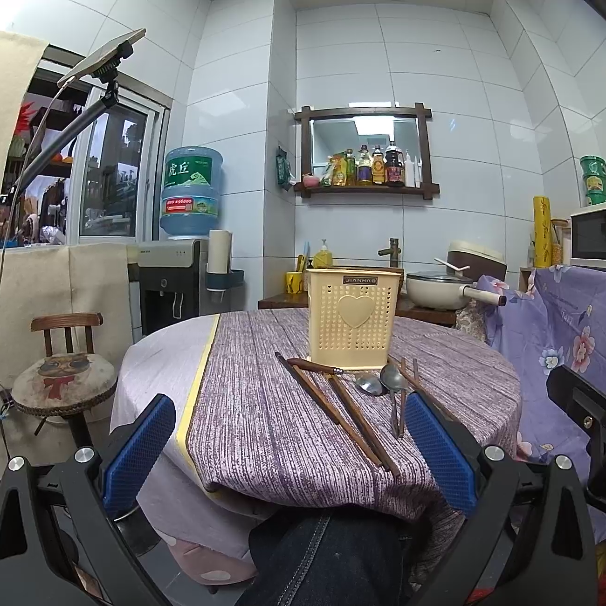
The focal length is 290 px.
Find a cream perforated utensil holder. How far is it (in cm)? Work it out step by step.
Pixel: (352, 304)
Edges: (309, 318), (393, 318)
Size in the image = 393 - 309 = 84 px
True size ≈ 13.3 cm
Distance from the camera = focal length * true size / size in the image = 290 * 13.3 / 84 = 45.9 cm
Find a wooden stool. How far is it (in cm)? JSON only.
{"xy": [67, 383], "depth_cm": 51.9}
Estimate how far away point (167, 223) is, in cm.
108.0
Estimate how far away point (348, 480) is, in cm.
20.5
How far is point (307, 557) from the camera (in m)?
0.184
